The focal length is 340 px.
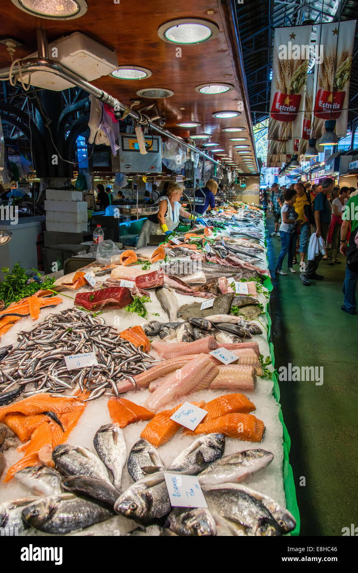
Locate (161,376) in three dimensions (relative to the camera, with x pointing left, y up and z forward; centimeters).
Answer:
(12, -63, 235)

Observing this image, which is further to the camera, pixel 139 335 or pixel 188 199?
pixel 188 199

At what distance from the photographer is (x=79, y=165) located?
42.0 feet

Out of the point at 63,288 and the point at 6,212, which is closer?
the point at 63,288

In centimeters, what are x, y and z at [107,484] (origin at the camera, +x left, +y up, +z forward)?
(31, -86, 146)

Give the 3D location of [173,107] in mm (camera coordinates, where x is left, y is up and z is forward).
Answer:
(96, 2977, 5586)

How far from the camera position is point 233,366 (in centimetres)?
233

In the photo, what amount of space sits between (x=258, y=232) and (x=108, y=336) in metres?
6.68

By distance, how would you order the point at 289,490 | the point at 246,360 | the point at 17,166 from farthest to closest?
the point at 17,166 > the point at 246,360 > the point at 289,490

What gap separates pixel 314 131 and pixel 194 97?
8640 millimetres

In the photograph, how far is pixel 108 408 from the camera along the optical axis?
199cm

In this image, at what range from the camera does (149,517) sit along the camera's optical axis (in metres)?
1.30

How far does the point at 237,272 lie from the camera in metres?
4.64

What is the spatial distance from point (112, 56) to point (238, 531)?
141 inches

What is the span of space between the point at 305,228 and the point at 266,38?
1611 centimetres

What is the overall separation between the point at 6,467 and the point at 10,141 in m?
20.0

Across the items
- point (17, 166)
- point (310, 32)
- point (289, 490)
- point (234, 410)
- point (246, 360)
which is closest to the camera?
point (289, 490)

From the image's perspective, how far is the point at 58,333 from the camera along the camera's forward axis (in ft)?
9.01

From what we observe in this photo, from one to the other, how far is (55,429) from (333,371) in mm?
4002

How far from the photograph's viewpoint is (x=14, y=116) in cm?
1570

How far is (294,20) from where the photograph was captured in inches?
718

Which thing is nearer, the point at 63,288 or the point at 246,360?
the point at 246,360

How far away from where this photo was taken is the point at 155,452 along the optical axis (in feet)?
5.41
